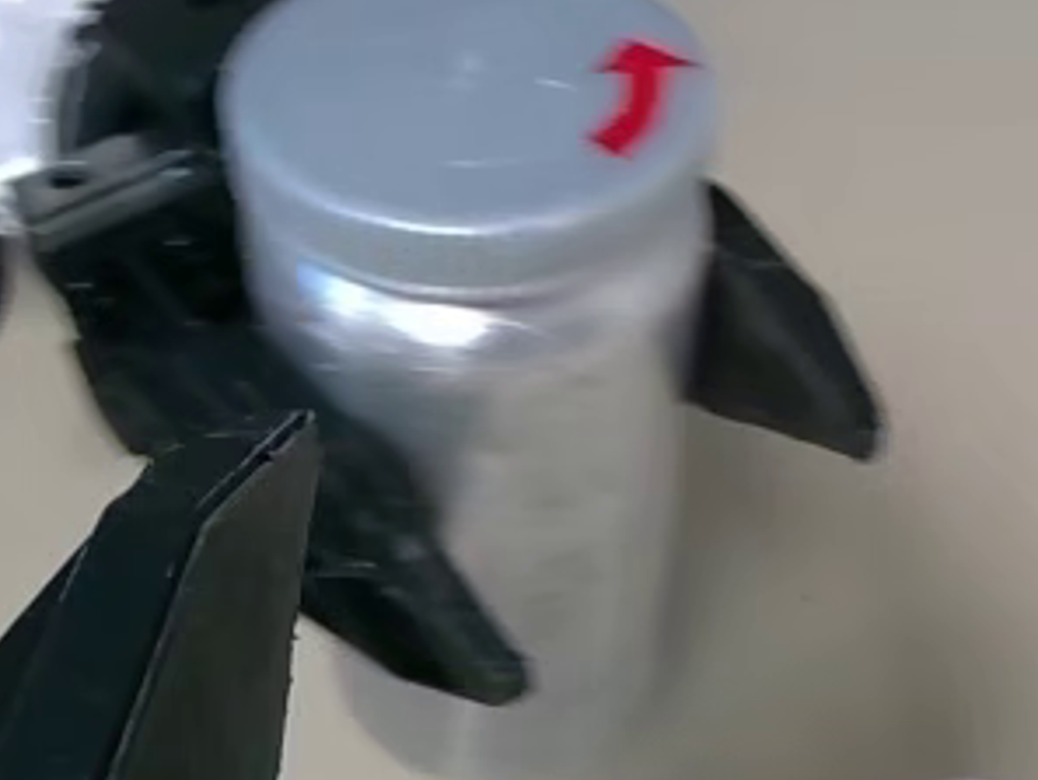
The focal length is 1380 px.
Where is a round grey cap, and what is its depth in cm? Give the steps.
Pixel: (473, 117)
Opposite edges: (221, 118), (714, 118)
Apparent size = 714 - 221 = 493 px
Physical size ≈ 5.1 cm
Distance from the camera = focal length * physical size / apparent size = 1380 * 5.1 / 493 = 14.3 cm
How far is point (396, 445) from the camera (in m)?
0.152
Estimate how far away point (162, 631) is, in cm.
8.6
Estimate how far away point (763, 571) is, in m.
0.301
